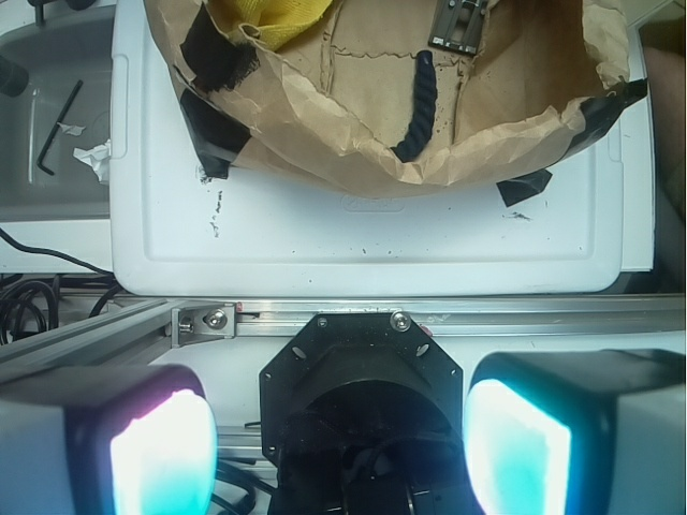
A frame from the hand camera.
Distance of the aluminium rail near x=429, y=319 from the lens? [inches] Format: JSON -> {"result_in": 11.0}
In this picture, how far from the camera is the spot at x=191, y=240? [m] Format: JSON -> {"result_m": 0.290}
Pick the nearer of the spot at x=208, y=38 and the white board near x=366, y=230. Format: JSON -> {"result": "spot at x=208, y=38"}
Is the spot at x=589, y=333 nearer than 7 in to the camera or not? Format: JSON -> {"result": false}
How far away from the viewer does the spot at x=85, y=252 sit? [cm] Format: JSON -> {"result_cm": 30.5}
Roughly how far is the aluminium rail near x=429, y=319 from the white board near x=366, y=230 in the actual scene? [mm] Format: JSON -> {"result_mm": 87}
